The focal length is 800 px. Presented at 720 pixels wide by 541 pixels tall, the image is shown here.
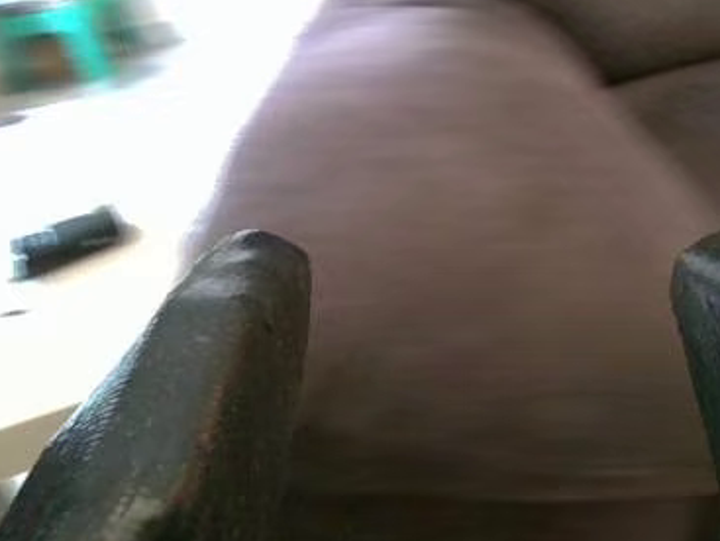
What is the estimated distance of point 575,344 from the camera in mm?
273

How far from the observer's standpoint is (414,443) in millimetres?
281

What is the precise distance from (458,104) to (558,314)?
13.9 cm

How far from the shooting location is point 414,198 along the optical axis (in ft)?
0.99

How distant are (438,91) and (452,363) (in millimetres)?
170

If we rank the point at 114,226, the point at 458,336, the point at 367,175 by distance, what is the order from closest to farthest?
the point at 458,336
the point at 367,175
the point at 114,226

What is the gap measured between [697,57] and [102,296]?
0.60m

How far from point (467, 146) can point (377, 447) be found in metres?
0.13

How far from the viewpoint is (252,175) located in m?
0.36

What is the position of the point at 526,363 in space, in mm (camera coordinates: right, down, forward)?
(57, 32, 272)

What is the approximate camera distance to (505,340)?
0.27 metres

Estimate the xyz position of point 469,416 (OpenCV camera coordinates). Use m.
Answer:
(0.038, 0.050, 0.275)

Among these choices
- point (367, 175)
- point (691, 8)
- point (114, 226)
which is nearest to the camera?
point (367, 175)

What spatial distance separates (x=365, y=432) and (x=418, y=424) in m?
0.02

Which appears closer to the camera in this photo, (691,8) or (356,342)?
(356,342)

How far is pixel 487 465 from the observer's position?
0.929ft

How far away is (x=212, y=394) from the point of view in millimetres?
65

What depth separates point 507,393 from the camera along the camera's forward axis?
10.74 inches

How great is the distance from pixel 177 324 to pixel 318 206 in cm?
23.9

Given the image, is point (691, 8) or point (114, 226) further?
point (114, 226)

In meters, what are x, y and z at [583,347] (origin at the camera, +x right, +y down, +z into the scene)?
(0.078, 0.027, 0.273)

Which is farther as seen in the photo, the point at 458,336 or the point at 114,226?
the point at 114,226

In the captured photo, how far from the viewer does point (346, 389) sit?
275 mm
